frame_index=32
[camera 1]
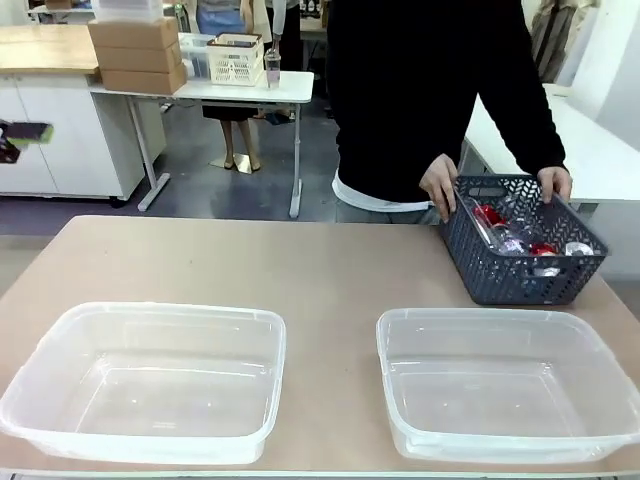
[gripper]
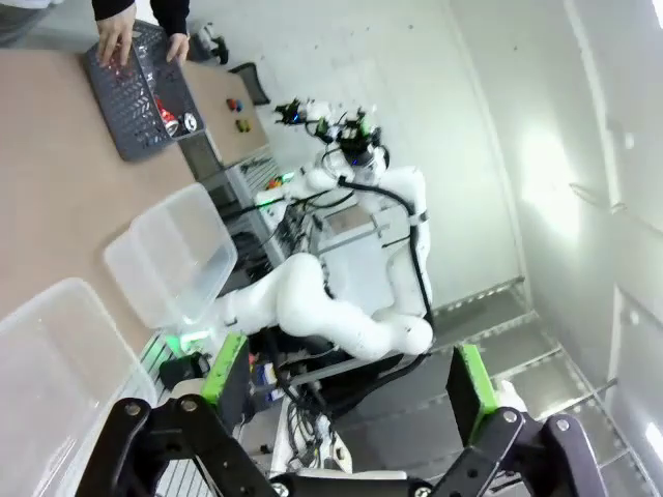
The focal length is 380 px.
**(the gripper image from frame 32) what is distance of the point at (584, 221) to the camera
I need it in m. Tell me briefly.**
2.13m from the camera.

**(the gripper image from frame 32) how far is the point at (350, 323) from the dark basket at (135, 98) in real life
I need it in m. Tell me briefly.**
Roughly 0.69m in a straight line.

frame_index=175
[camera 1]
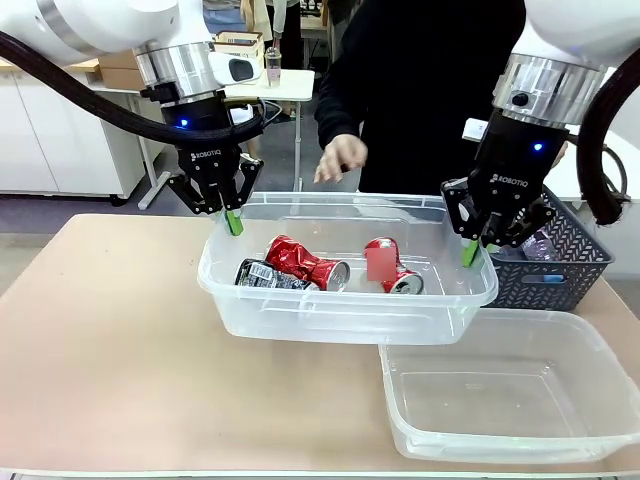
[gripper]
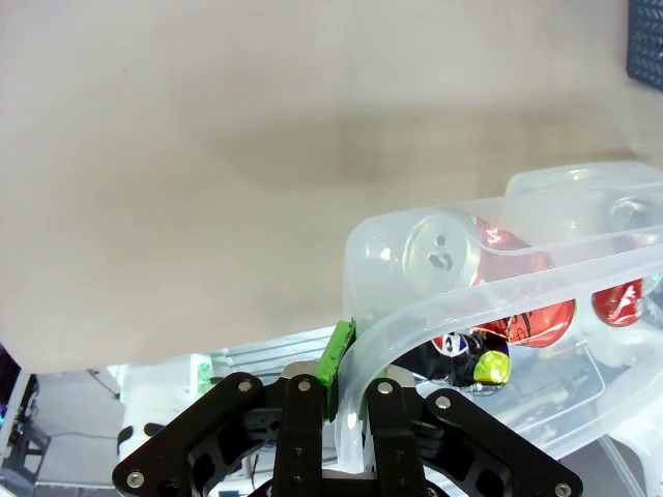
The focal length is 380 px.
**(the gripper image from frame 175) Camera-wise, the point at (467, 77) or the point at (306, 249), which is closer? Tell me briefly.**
Closer: the point at (467, 77)

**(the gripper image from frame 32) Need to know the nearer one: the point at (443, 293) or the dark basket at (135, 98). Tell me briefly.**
The closer one is the dark basket at (135, 98).

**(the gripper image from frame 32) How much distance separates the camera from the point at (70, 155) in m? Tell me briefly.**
It's roughly 0.54m from the lens.

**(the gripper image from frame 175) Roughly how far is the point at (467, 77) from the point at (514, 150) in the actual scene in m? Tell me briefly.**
Around 0.11m, point to point.

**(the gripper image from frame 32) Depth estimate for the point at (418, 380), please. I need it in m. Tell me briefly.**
3.24m, roughly.

